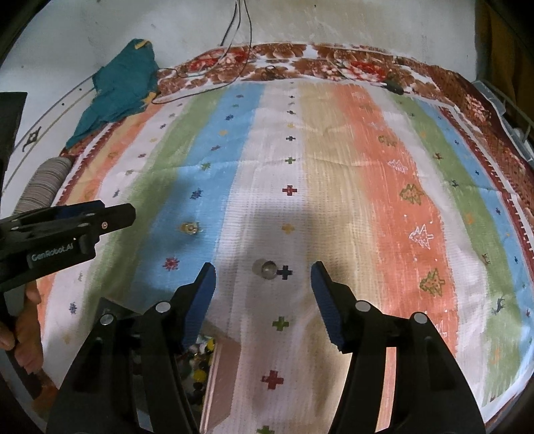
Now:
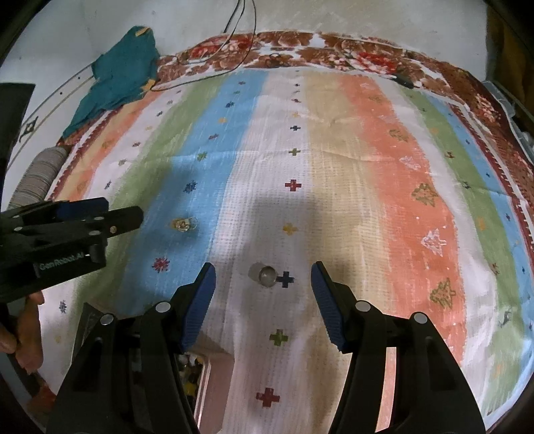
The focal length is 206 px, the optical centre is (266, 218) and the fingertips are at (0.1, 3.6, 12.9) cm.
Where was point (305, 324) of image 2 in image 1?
[304, 311]
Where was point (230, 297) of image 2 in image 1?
[236, 290]
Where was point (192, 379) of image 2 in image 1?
[202, 366]
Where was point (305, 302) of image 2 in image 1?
[303, 291]
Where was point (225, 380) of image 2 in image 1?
[233, 365]
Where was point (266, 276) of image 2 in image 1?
[267, 270]
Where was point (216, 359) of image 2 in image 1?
[224, 346]
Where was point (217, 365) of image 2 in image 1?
[226, 351]
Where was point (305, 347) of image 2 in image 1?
[305, 332]
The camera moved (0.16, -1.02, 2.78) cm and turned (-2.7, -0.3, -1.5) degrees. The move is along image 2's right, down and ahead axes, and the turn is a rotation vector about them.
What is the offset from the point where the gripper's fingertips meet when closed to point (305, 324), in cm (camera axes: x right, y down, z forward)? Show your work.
Match in image 1: (304, 311)
Lens distortion: too large to triangulate
Depth by eye ~ 16.6 cm
Right of the camera ~ 3.5 cm
Down from the camera ~ 9.6 cm
Offset = (right, down, depth) - fingertips = (3.5, 9.6, 16.6) - (0.1, 3.6, 12.9) = (3.4, 6.0, 3.7) cm
If I closed now, would that point be between the fingertips? no
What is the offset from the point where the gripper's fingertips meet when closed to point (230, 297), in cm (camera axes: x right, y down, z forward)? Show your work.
Match in image 1: (236, 290)
Lens distortion: small
With the camera's turn undone = (236, 290) rotated by (2.7, 0.3, 1.5) degrees = (236, 278)
Parallax in y = 278 - 297 = -19 px
Pixels from centre = 278 - 218 = 60 px
Depth = (focal length * move down - pixels from centre * move ahead) / parallax = (206 * (-1.02) - 60 * 2.78) / (-19) = (-210.12 - 166.8) / (-19) = -376.92 / (-19) = 19.8 cm
Right of the camera ~ -3.8 cm
Down from the camera ~ 8.1 cm
Offset = (right, down, depth) - fingertips = (-3.8, 8.1, 19.8) - (0.1, 3.6, 12.9) = (-3.9, 4.5, 6.9) cm
If I closed now, would that point be between the fingertips? no
